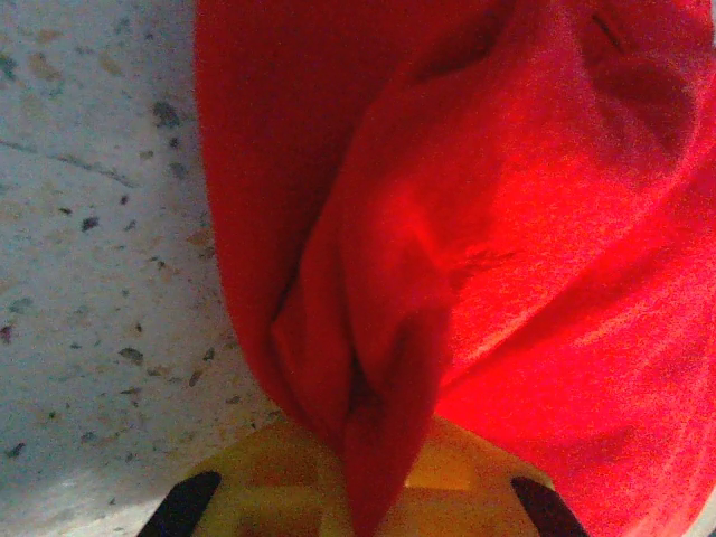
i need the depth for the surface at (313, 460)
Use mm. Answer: 69 mm.
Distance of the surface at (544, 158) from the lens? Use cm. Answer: 7.0 cm.
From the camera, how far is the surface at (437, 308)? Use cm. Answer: 6.6 cm.
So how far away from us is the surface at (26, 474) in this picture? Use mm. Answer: 66 mm.
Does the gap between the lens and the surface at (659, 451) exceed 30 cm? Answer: No.
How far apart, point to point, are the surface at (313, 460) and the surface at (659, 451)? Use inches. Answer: 4.7 in.
